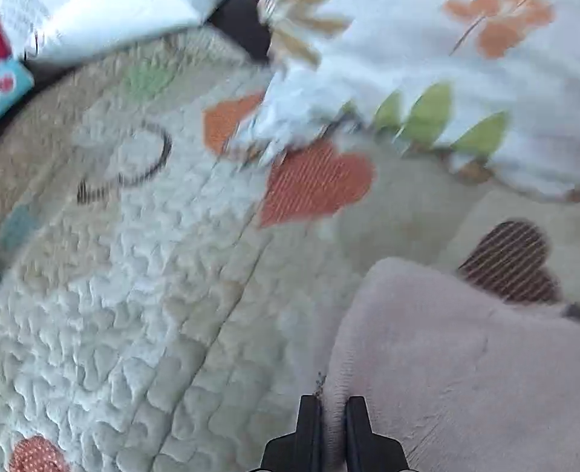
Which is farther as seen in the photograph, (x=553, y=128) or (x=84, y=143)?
(x=84, y=143)

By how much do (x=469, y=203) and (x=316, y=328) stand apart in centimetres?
14.4

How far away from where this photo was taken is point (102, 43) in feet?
1.361

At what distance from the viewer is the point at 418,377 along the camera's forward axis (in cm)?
15.5

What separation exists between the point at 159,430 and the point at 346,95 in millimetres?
276

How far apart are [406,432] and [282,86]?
11.37 inches

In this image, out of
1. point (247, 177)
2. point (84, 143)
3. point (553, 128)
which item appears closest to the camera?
point (553, 128)

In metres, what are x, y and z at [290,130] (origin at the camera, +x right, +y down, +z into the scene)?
(-0.001, -0.089, 0.304)

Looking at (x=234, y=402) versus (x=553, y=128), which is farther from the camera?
(x=553, y=128)

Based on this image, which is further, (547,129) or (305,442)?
(547,129)

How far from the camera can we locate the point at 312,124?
30.6cm

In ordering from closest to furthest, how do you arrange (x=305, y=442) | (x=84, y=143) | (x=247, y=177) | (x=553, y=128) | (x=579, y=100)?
(x=305, y=442) → (x=579, y=100) → (x=553, y=128) → (x=247, y=177) → (x=84, y=143)

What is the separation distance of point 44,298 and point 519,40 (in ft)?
1.347

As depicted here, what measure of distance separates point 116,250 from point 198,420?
0.512 feet

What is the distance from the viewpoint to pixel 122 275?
26.2cm

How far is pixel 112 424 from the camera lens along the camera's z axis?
0.614 ft

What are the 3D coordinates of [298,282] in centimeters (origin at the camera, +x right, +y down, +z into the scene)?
(0.5, 3.0, 23.7)

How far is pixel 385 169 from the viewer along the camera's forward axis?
27.9 centimetres

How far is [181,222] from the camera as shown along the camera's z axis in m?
0.284

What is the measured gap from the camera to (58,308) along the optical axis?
0.832ft

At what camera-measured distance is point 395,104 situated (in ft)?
0.900

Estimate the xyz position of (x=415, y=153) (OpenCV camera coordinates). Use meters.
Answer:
(0.099, -0.069, 0.284)

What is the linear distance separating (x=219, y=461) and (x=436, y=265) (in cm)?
17.8
